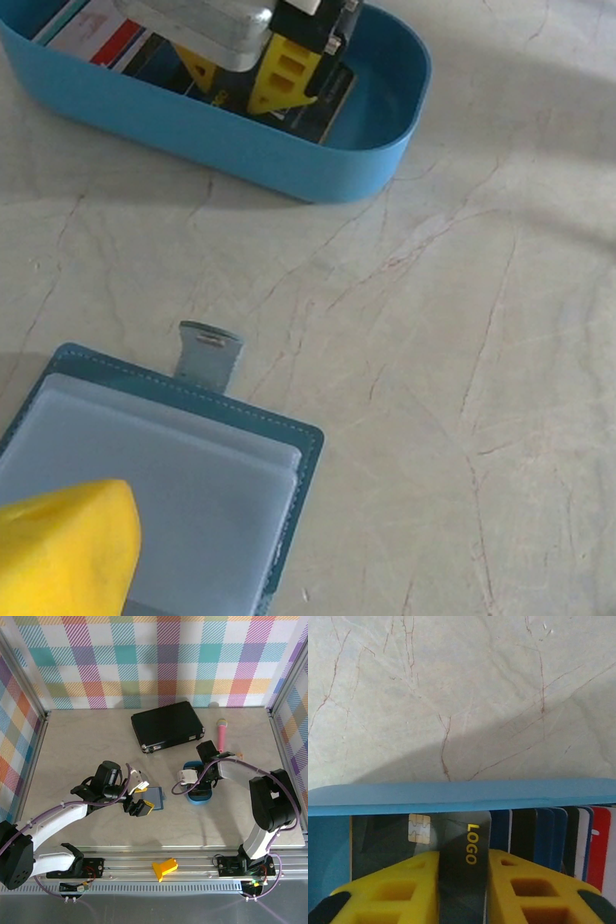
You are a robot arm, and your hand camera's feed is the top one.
1. Would the gripper still be short of the teal folding wallet @ (167,498) after advancing 0.04 meters in the direction it points? Answer yes or no.
Yes
2. Does the end effector have to travel left to line up with the teal folding wallet @ (167,498)? Answer yes or no.
Yes
